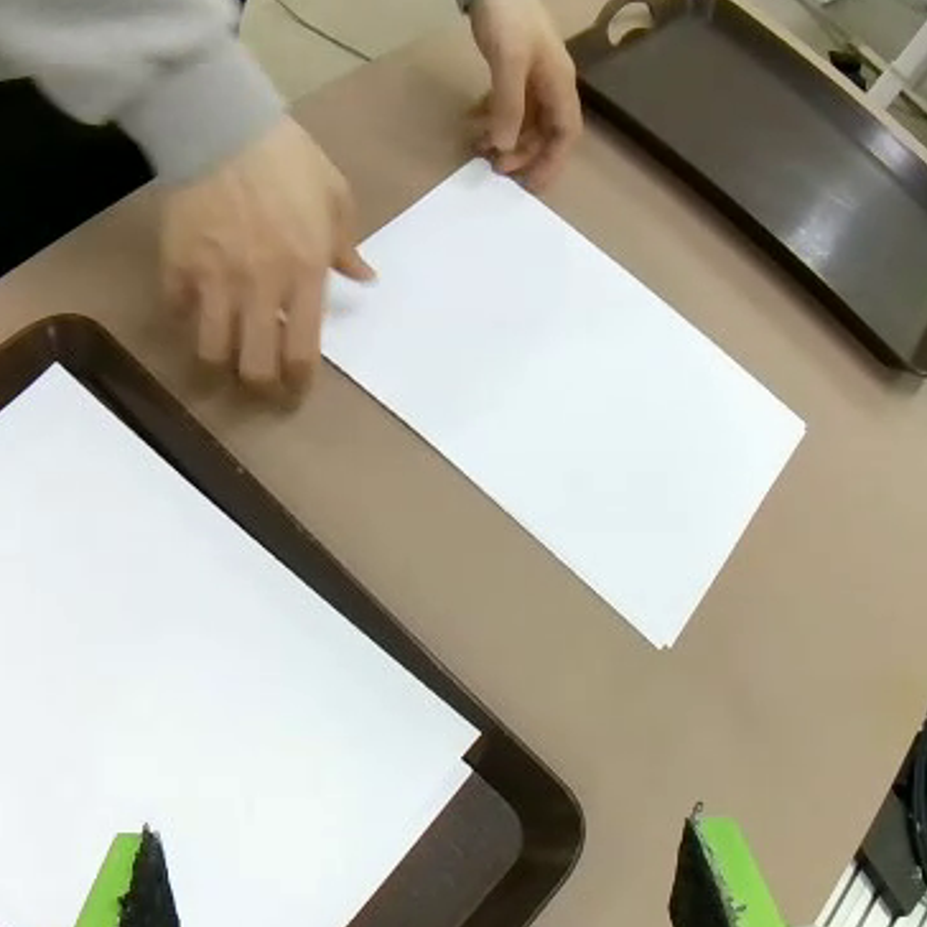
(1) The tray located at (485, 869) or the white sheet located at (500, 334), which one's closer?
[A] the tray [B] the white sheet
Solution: A
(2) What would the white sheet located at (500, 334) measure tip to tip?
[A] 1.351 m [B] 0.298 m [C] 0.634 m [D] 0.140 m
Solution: B
